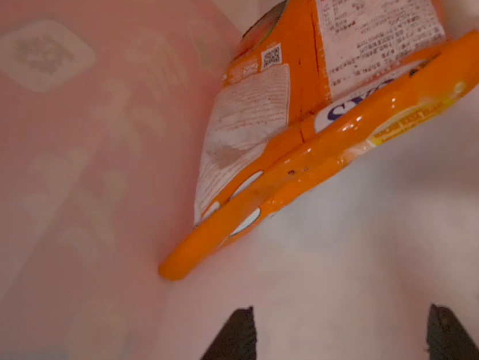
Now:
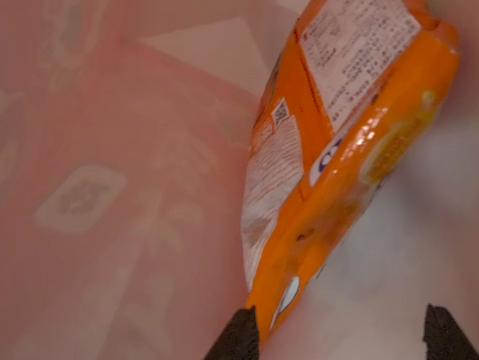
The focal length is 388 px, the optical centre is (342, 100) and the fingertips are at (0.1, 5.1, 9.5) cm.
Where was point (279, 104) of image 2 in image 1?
[272, 48]
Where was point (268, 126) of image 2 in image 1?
[254, 64]
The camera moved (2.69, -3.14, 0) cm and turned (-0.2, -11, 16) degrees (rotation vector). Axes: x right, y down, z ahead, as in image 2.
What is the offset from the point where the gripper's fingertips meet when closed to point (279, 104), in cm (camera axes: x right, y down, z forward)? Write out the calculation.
Match in image 1: (272, 48)
Lens distortion: small
Without the rotation = (272, 48) rotated by (0.2, 11, -16) degrees = (335, 58)
Disparity in x = 335 - 279 = 56 px
Pixels from centre = 335 - 342 = -7 px
Depth = (focal length × move right - pixels from centre × move ahead) / disparity = (388 × 2.69 - (-7) × 0) / 56 = (1043.72 - 0) / 56 = 1043.72 / 56 = 18.6 cm
Right of the camera = (x - centre x) × depth / focal length = (279 - 342) × 18.6 / 388 = -3.0 cm
Down from the camera = (y - centre y) × depth / focal length = (104 - 100) × 18.6 / 388 = 0.2 cm
From the fingertips = (right, down, depth) - fingertips = (-3.0, 0.2, 18.6) - (0.1, 5.1, 9.5) = (-3.1, -4.9, 9.1) cm
Between the fingers? no
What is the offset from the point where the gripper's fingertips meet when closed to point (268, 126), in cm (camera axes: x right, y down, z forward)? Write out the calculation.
Match in image 1: (254, 64)
Lens distortion: small, but non-square pixels can throw off triangulation
Estimated depth ≈ 18.7 cm
Right of the camera ≈ -3.6 cm
Down from the camera ≈ 1.1 cm
From the fingertips = (right, down, depth) - fingertips = (-3.6, 1.1, 18.7) - (0.1, 5.1, 9.5) = (-3.7, -4.0, 9.2) cm
Between the fingers? no
